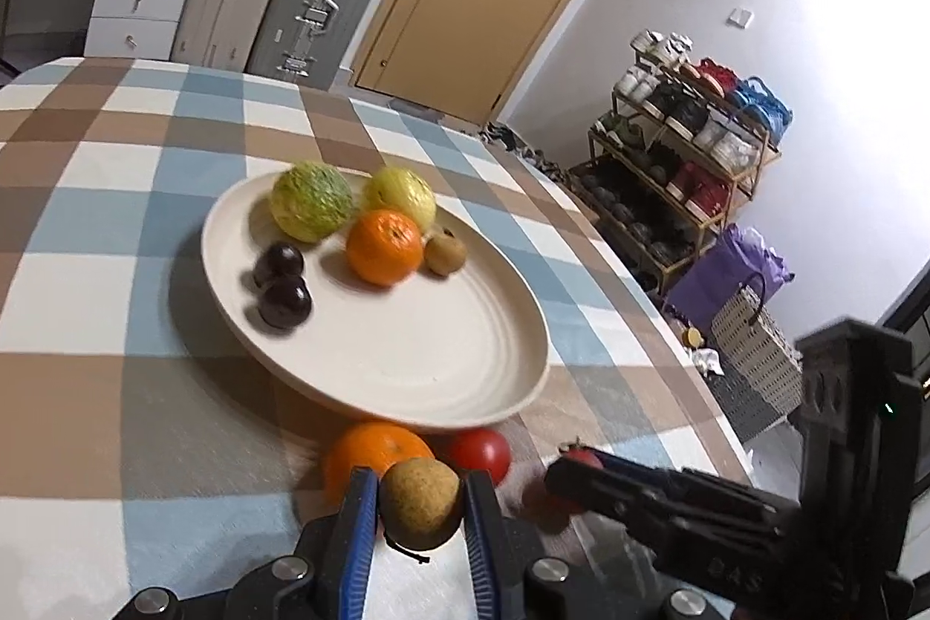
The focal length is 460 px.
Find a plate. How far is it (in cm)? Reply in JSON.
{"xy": [430, 352], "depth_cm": 26.3}
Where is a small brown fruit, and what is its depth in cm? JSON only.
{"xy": [422, 489], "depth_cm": 12.5}
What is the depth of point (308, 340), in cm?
22.7
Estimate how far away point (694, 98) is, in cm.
130.4
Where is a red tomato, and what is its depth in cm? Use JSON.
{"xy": [483, 449], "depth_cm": 20.1}
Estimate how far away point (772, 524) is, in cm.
13.9
